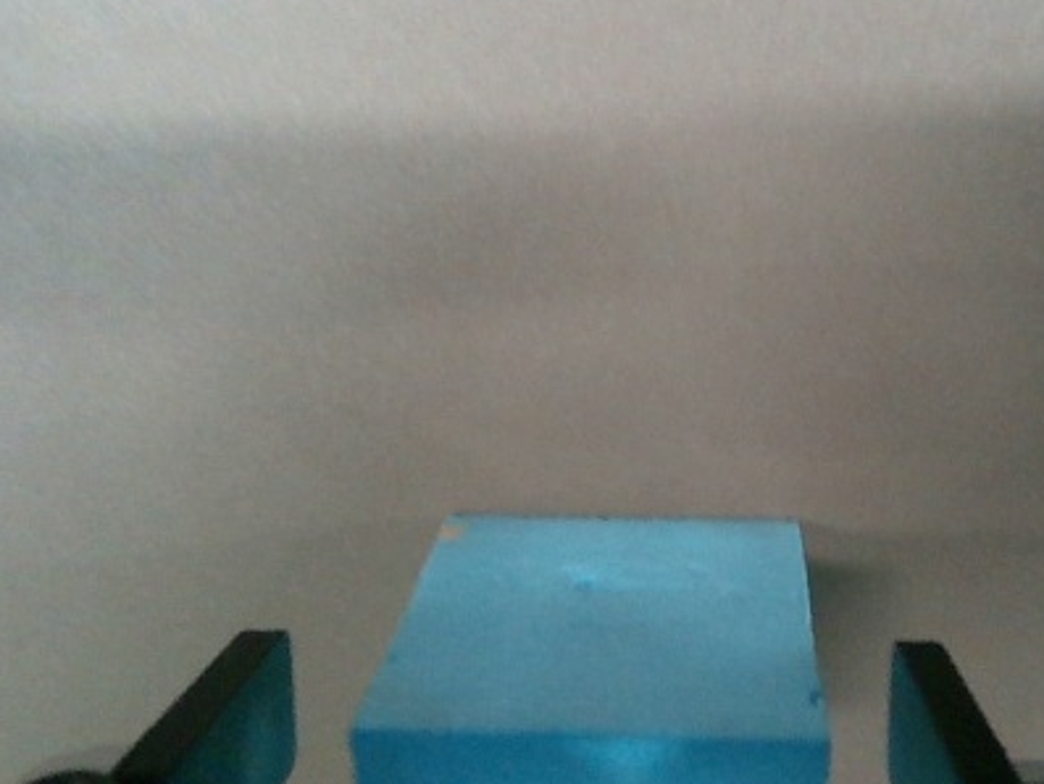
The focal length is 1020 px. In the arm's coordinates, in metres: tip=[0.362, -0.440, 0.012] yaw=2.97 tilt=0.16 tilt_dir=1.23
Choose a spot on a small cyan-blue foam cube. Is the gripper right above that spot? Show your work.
Small cyan-blue foam cube: at (593, 732)
Where the gripper would land: (593, 694)
Offset right in the picture ≈ 0.004 m
Offset up in the picture ≈ 0.020 m (as if seen from straight overhead; perspective puts the point's pixel below the landing spot)
Picture right, in the arm's axes = (cos(yaw), sin(yaw)) = (cos(2.97), sin(2.97)) = (-0.985, 0.171)
Picture up, in the arm's axes = (-sin(yaw), cos(yaw)) = (-0.171, -0.985)
Move = offset right * picture right + offset up * picture up = 0.004 * (-0.985, 0.171) + 0.020 * (-0.171, -0.985) = (-0.007, -0.019) m
New position = tip + move = (0.362, -0.440) + (-0.007, -0.019) = (0.355, -0.459) m
Length of the move = sqrt((-0.007)^2 + (-0.019)^2) = 0.02025 m
Lined up (within 0.02 m)? 0.02025 >= 0.02, so no
